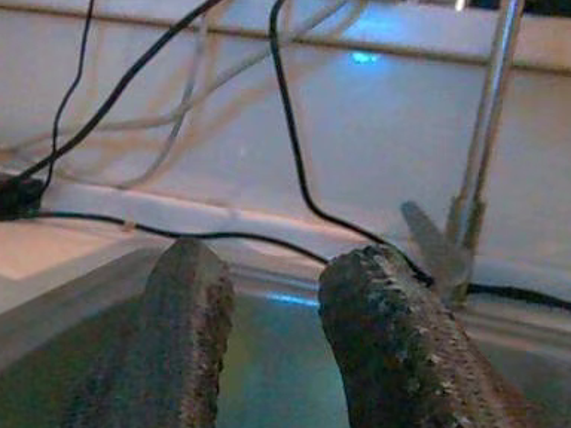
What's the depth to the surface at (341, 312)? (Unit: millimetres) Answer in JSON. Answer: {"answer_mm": 96}
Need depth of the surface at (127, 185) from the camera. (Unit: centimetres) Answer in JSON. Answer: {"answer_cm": 59.2}
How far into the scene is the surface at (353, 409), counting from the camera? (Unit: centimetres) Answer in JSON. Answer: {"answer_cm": 8.7}
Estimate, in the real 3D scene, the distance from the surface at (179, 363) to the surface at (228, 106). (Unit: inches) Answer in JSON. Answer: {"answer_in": 19.5}
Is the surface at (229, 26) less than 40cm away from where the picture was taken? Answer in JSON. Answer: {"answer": false}
